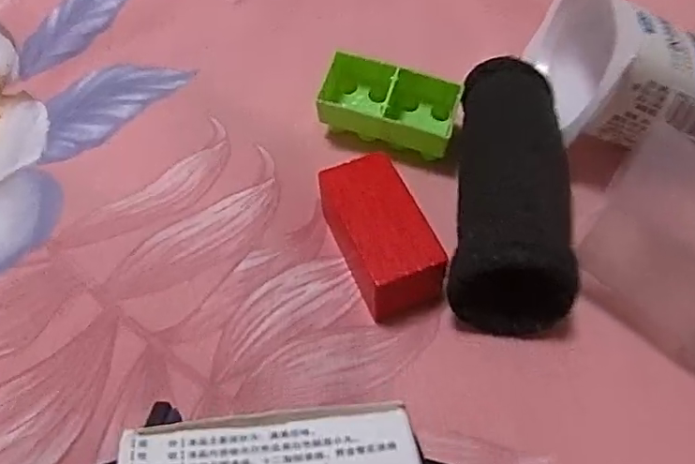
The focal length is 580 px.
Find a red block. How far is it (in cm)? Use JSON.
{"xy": [398, 262], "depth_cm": 13.7}
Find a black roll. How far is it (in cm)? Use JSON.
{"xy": [512, 276], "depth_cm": 12.7}
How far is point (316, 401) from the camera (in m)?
0.13
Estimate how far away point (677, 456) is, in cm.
11.3
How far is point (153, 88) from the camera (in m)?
0.20
